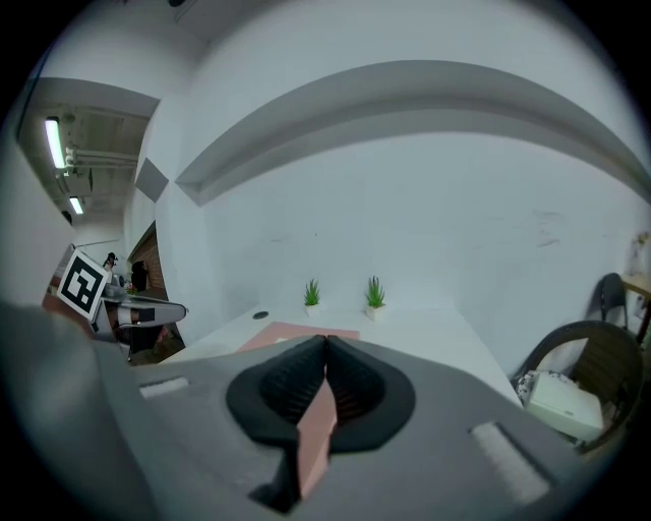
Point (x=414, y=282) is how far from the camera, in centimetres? I'd say 44.8 centimetres.
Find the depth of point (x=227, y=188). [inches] Around 26.6 inches.
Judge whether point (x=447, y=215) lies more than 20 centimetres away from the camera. yes
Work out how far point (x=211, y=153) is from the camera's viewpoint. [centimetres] It's about 52.7 centimetres away.
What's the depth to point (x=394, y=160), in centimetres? Looks like 41.2 centimetres.
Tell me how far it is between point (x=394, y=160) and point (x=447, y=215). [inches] My estimate is 9.3 inches.
